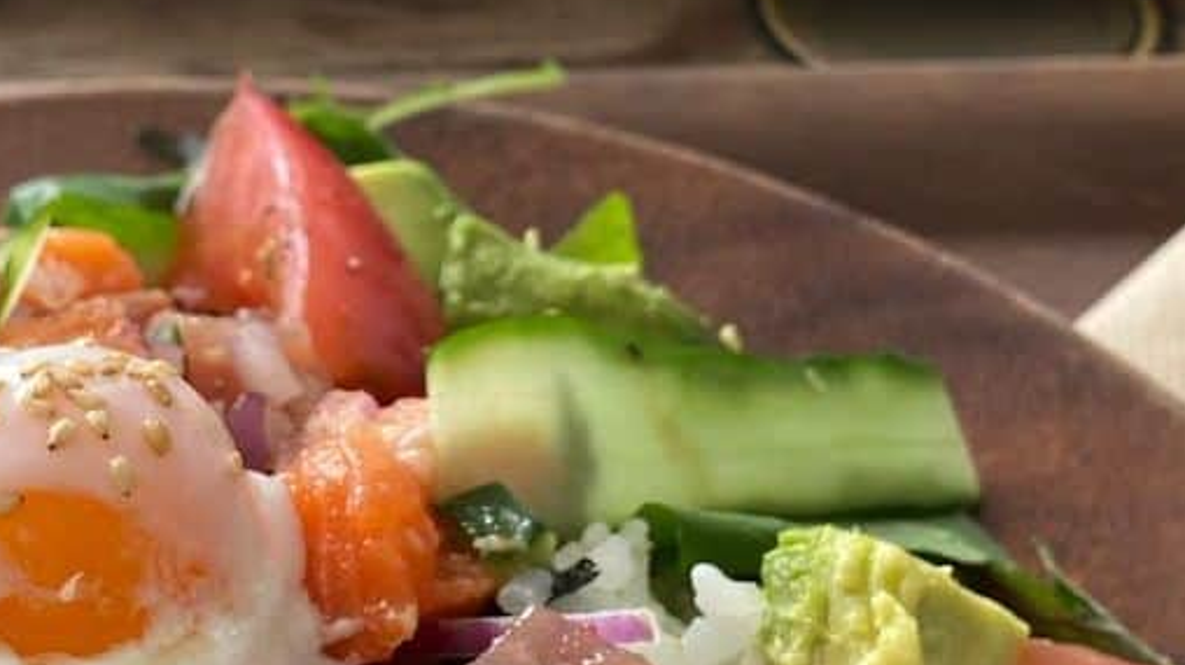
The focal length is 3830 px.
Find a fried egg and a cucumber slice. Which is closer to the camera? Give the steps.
Fried egg: pixel (15, 624), depth ≈ 43.9 cm
Cucumber slice: pixel (689, 428), depth ≈ 48.9 cm
Compare the depths: 43.9 < 48.9
Answer: fried egg
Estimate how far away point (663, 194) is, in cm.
54.0
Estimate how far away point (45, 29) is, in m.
0.620
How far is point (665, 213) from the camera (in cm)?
53.8
